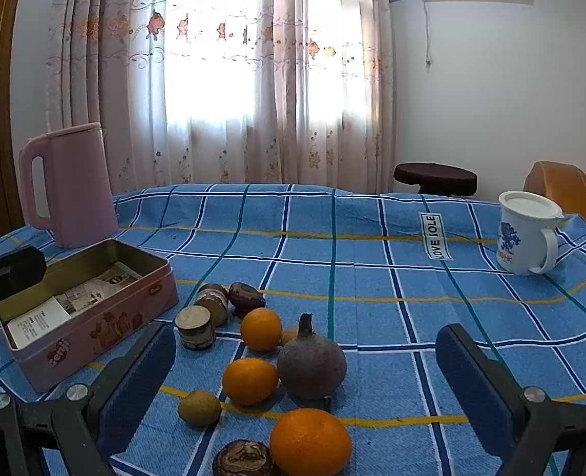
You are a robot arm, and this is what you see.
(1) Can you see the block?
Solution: No
(2) Point to a white-and-blue mug, then give the depth in cm.
Solution: <526, 240>, 33.2 cm
(3) Find a wrinkled brown fruit. Give the pixel, then the depth in cm.
Solution: <244, 467>, 14.0 cm
